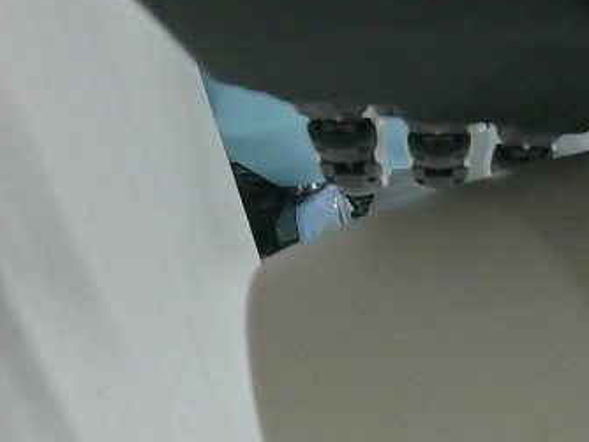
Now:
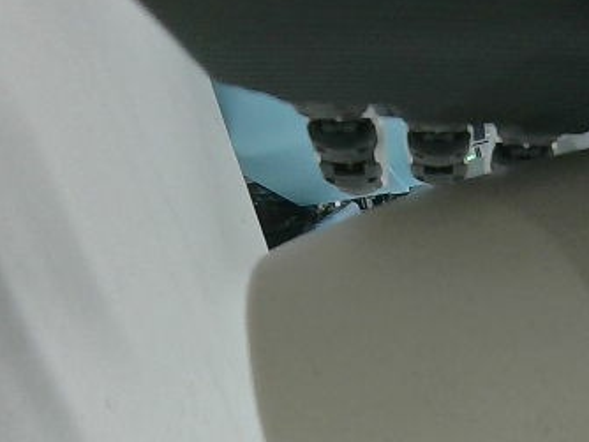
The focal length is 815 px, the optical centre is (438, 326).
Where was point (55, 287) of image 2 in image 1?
[47, 273]
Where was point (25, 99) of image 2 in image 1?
[16, 79]
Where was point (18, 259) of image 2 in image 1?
[11, 245]
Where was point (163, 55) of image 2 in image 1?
[149, 34]
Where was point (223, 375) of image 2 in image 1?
[208, 361]
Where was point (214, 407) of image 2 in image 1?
[200, 393]
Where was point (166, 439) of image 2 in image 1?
[155, 426]
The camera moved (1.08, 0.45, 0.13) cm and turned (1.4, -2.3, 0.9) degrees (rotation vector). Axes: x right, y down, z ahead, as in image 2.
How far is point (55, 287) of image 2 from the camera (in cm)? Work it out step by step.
Match in image 1: (47, 273)
Lens distortion: small
Corrected for the turn = (47, 273) rotated by (-1.4, 2.3, -0.9) degrees = (86, 300)
Disparity in x = 86 − 55 = 31 px
Pixels from centre = 86 − 438 = -352 px
Depth = (focal length × move right − pixels from centre × move ahead) / disparity = (815 × 1.08 − (-352) × 0.13) / 31 = (880.2 − (-45.76)) / 31 = 925.96 / 31 = 29.9 cm
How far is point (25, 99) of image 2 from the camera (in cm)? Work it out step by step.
Match in image 1: (16, 79)
Lens distortion: small
Corrected for the turn = (16, 79) rotated by (-1.4, 2.3, -0.9) degrees = (56, 111)
Disparity in x = 56 − 25 = 31 px
Pixels from centre = 56 − 438 = -382 px
Depth = (focal length × move right − pixels from centre × move ahead) / disparity = (815 × 1.08 − (-382) × 0.13) / 31 = (880.2 − (-49.66)) / 31 = 929.86 / 31 = 30.0 cm
